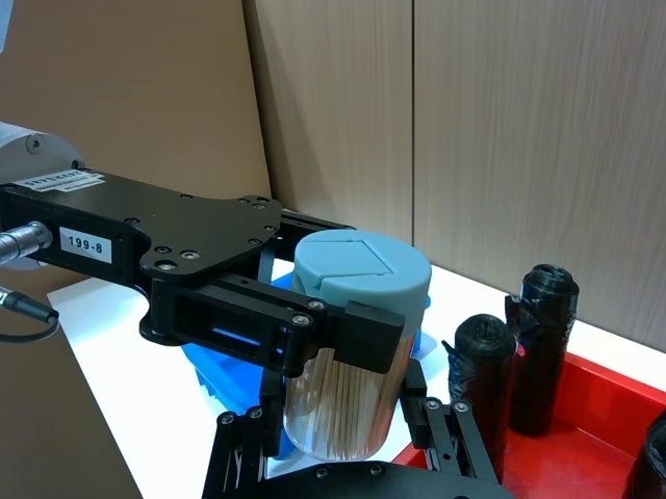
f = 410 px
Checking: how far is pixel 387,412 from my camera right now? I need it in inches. approx. 5.7 inches
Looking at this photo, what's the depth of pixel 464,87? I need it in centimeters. approx. 52.9 centimeters
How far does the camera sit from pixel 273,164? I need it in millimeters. approx. 940 millimeters
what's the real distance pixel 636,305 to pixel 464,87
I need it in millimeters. approx. 332 millimeters
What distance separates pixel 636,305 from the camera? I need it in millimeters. approx. 463 millimeters
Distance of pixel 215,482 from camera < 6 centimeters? no
